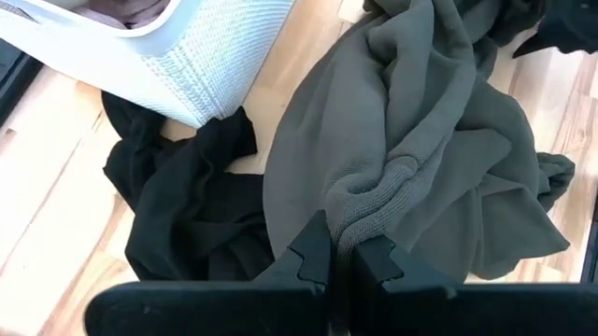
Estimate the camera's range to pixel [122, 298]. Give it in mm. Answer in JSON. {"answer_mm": 35}
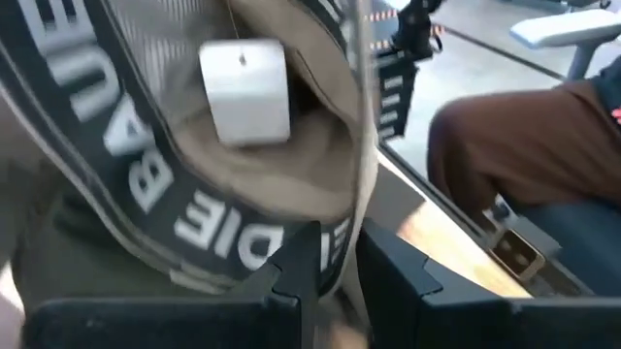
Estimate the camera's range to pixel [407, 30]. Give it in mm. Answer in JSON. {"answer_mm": 652}
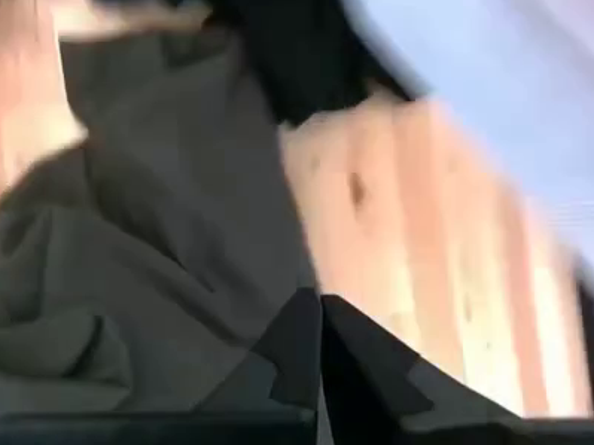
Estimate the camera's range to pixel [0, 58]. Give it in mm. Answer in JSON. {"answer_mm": 341}
